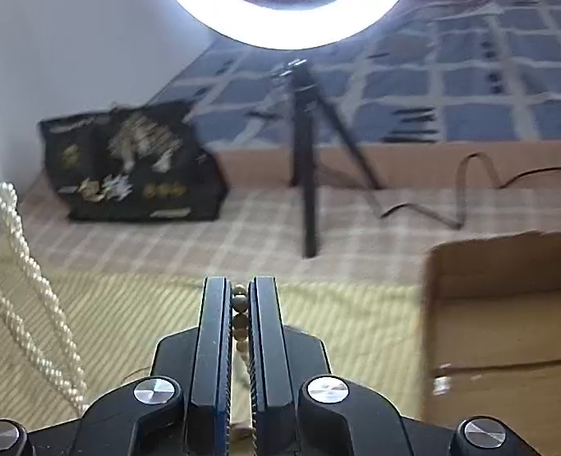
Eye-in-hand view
Input: How far off is the spot at 544,2 from the spot at 314,281 in centimeters?
Output: roughly 110.3 centimetres
Input: Estimate the distance from the camera to the spot at 159,275. In centimeters, please.
Output: roughly 54.9 centimetres
Input: Which is closest to the camera between the spot at 544,2 and the spot at 452,326?
Output: the spot at 452,326
Input: I need to know which of the spot at 9,247 and the spot at 314,281 is farther from the camera.
Output: the spot at 9,247
Input: Pick the farther one: the spot at 264,87 or the spot at 412,343.
Output: the spot at 264,87
